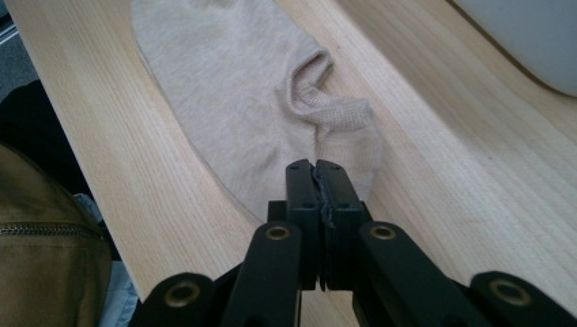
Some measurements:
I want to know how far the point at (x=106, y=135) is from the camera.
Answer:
17 cm or so.
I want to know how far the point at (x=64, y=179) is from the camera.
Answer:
25 cm or so.
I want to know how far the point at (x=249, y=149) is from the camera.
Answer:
16 cm or so.
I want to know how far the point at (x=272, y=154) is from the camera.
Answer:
15 cm or so.
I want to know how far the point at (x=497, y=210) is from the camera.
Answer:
13 cm or so.
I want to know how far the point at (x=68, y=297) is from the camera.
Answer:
20 cm or so.
